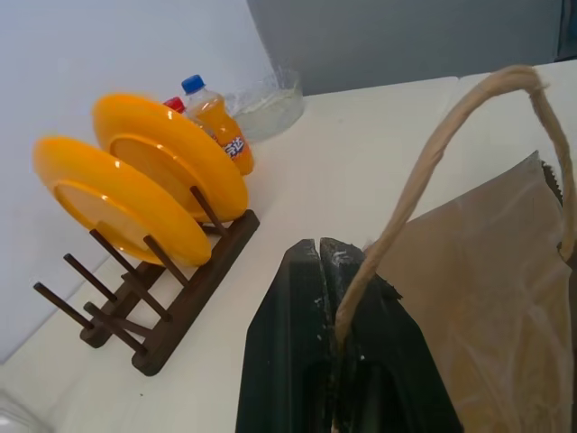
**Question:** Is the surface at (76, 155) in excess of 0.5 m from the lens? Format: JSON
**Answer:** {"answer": false}

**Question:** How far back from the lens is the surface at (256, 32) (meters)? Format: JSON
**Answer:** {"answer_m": 0.708}

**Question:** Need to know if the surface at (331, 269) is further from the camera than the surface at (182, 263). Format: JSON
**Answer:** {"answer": false}

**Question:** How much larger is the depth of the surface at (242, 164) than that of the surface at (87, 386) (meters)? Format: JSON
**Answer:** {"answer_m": 0.170}

